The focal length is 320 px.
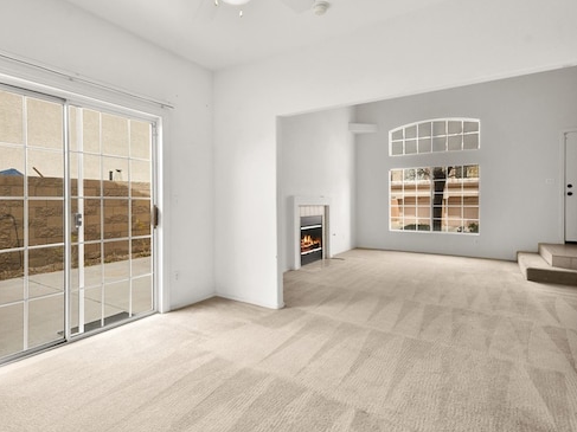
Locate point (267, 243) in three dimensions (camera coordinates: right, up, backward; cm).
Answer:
(-27, -32, -383)

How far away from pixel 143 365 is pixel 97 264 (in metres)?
1.11

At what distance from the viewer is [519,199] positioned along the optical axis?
6.80m

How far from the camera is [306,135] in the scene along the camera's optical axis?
6.25 m

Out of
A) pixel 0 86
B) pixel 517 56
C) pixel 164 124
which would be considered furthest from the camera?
pixel 164 124

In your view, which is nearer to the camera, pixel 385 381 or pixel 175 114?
pixel 385 381

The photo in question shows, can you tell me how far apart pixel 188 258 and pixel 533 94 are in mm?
7006

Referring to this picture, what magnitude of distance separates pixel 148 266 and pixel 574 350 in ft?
12.7

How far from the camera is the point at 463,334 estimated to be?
10.5 ft

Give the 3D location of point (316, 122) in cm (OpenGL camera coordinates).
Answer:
(53, 189, -654)

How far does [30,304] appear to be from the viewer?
306 centimetres

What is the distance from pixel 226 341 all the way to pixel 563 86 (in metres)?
7.40

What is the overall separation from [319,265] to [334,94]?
3502mm

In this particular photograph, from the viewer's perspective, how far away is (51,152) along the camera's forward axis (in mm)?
2565

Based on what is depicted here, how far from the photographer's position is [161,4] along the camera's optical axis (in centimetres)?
260

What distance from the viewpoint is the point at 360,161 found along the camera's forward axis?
830cm

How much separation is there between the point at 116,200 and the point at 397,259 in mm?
5509

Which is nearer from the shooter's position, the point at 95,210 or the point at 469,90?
the point at 95,210

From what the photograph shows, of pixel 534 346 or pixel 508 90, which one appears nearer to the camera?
pixel 534 346

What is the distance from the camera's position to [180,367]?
7.79ft

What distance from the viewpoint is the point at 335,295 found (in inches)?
169

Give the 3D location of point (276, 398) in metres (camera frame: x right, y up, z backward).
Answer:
(-0.09, -1.13, -2.07)

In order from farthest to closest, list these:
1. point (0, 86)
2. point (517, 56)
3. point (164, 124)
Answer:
1. point (164, 124)
2. point (517, 56)
3. point (0, 86)
